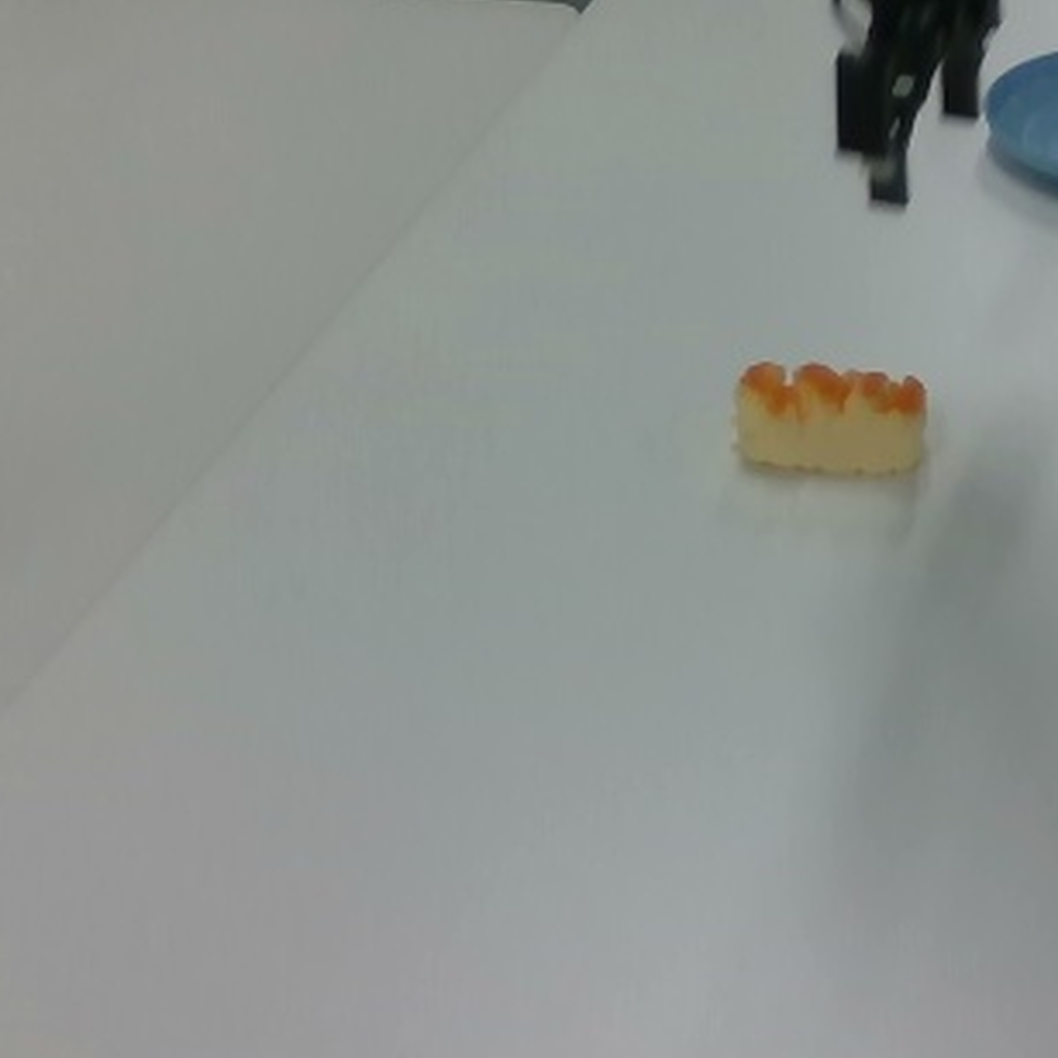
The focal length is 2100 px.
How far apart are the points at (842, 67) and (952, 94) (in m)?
0.140
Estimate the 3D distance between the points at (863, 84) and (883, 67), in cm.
1.4
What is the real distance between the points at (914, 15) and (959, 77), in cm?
10.6
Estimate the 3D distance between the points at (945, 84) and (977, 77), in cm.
2.0
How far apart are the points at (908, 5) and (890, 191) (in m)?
0.102
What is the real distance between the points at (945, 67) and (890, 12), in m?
0.116
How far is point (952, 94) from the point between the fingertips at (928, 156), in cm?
4.5
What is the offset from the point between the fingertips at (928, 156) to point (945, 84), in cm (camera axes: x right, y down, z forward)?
1.3, -4.3, 1.6
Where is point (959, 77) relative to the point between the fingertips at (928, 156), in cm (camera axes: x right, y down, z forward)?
1.9, -4.5, 0.8
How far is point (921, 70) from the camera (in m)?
1.080
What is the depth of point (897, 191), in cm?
111.5
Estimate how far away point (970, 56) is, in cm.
115.2
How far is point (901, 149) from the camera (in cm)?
109.2
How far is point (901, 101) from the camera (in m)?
1.086
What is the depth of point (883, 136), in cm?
106.9
